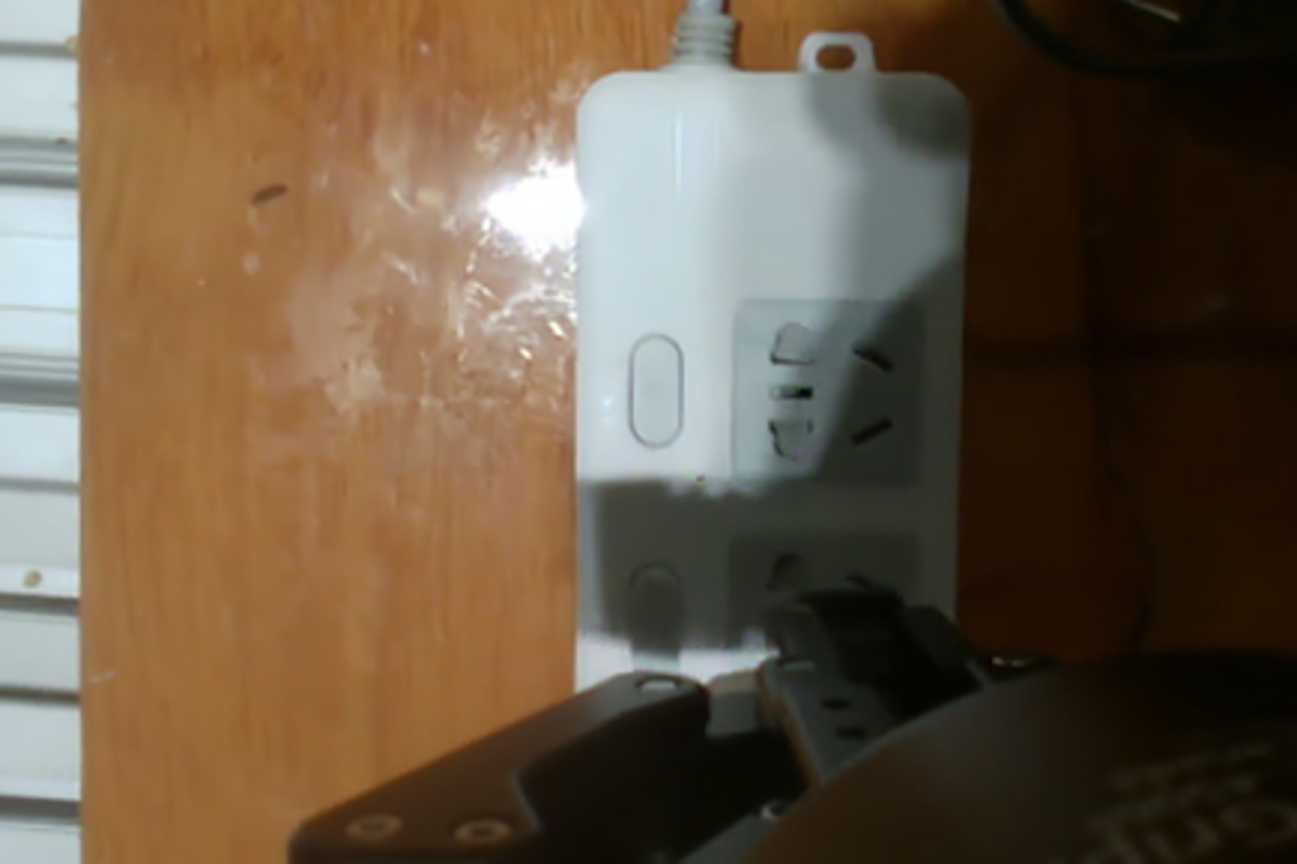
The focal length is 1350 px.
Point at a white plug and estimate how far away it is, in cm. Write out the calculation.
Position in the image: (772, 180)
Endpoints: (578, 360), (960, 360)
Size in pixels = 960 - 578 = 382 px
Physical size ≈ 6.8 cm
Distance from the camera = focal length · physical size / size in pixels = 1350 · 6.8 / 382 = 24.0 cm
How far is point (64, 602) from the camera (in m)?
0.289
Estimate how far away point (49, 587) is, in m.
0.289
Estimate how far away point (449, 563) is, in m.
0.280
